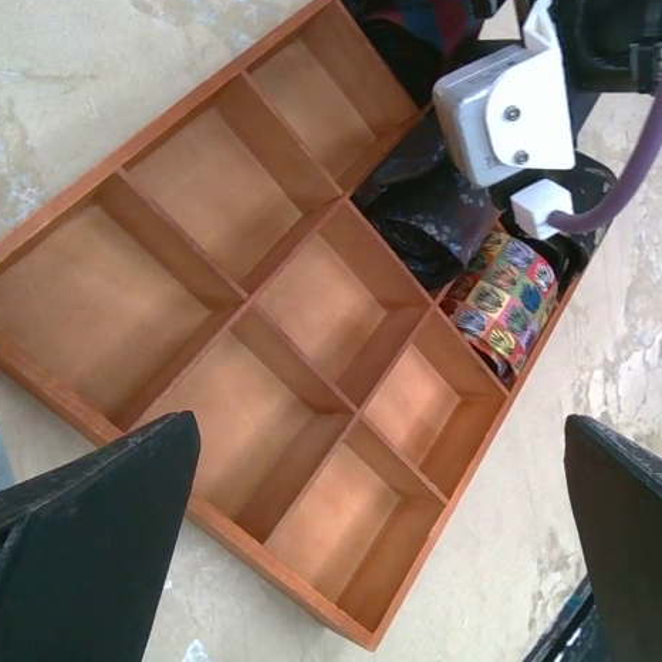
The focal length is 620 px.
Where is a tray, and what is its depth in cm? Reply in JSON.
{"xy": [277, 573], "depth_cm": 29.5}
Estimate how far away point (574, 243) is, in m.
0.40
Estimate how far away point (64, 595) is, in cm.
9.0
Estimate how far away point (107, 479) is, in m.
0.10
